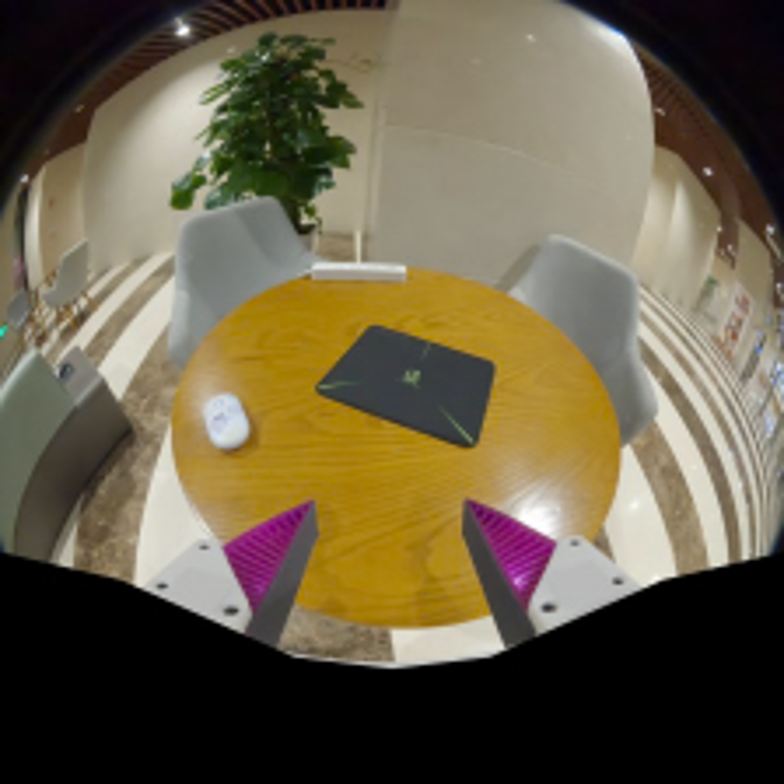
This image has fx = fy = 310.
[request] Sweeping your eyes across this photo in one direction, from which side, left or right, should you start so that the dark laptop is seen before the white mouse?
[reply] right
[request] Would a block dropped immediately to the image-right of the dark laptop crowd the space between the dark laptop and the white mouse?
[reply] no
